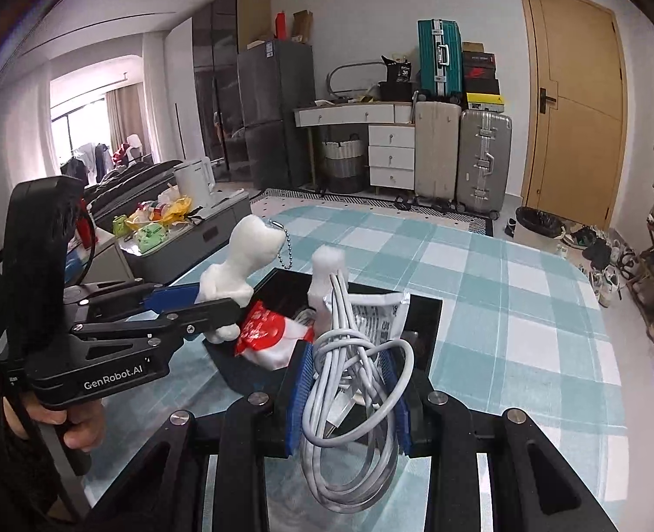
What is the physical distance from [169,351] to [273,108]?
7.755 ft

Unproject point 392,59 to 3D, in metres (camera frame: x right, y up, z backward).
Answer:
(0.437, 1.522, -1.476)

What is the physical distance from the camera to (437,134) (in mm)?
1492

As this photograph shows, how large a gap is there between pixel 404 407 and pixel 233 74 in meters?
2.93

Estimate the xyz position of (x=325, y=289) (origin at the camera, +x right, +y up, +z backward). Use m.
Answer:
(-0.002, -0.019, -0.217)

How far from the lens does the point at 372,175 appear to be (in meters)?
1.91

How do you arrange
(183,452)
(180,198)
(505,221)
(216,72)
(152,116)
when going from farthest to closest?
(152,116)
(216,72)
(505,221)
(180,198)
(183,452)

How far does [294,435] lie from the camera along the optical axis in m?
0.07

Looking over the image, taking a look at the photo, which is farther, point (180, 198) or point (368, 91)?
point (368, 91)

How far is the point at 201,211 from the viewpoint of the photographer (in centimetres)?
98.3

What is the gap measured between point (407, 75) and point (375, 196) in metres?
0.97

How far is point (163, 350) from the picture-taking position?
4.25 inches

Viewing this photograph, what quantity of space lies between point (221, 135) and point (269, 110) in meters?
0.89

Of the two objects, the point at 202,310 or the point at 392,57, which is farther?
the point at 392,57

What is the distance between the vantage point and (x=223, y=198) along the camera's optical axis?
1142 mm

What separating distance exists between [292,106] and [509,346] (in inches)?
92.42

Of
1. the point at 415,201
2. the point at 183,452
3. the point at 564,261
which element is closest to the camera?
the point at 183,452

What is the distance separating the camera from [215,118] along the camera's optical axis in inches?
95.82

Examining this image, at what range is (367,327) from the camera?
7.86 inches

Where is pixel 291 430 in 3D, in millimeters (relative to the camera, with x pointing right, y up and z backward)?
(-12, -49, -68)

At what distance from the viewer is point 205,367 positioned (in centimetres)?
26.4

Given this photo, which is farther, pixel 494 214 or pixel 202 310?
pixel 494 214

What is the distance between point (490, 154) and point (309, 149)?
1491 millimetres
